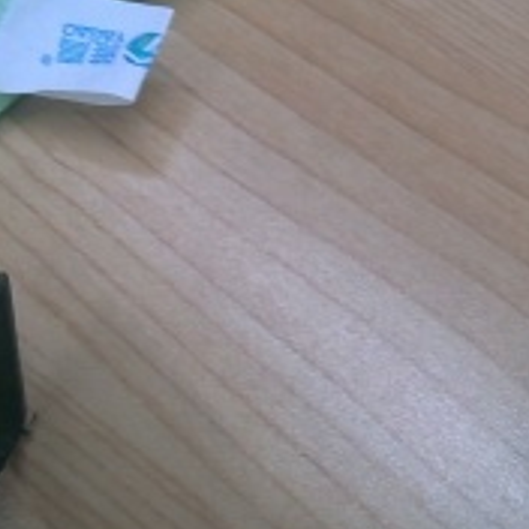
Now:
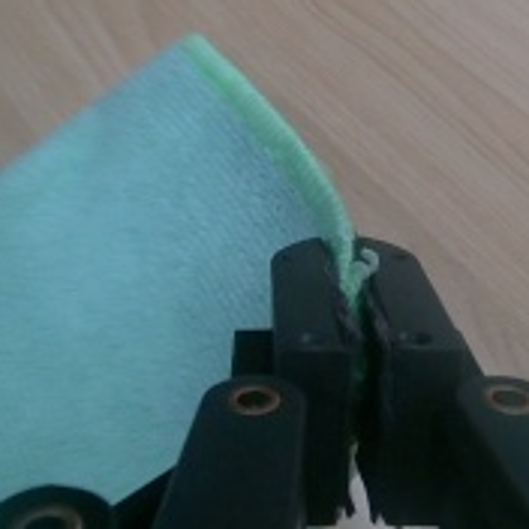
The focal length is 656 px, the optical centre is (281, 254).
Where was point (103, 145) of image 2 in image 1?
out of view
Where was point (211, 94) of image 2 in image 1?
out of view
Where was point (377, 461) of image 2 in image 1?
on the gripper
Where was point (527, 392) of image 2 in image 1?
on the gripper
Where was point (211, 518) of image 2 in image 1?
on the gripper
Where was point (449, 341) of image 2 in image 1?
on the gripper
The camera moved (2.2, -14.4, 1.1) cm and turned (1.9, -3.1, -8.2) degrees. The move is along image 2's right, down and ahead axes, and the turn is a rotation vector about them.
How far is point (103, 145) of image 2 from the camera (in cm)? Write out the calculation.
Match in image 1: out of view, so can't triangulate
Estimated depth ≈ 18.5 cm
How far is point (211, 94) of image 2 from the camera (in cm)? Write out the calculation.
Match in image 1: out of view, so can't triangulate
Estimated depth ≈ 19.2 cm
